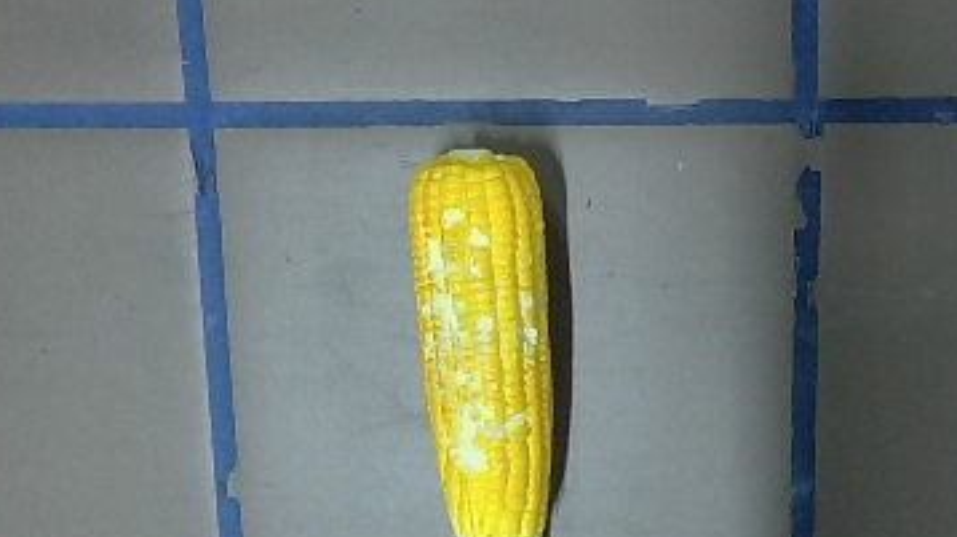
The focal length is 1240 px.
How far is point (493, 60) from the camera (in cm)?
48.4
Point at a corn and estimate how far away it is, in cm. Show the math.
Location: (474, 204)
Edge pixels: (425, 383), (548, 374)
Size in pixels = √((548 − 425)² + (383 − 374)²) = 123 px
Physical size ≈ 4.7 cm
Distance = focal length × physical size ÷ size in pixels = 1240 × 4.7 ÷ 123 = 47.4 cm
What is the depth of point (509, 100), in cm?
48.7
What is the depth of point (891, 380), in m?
0.51
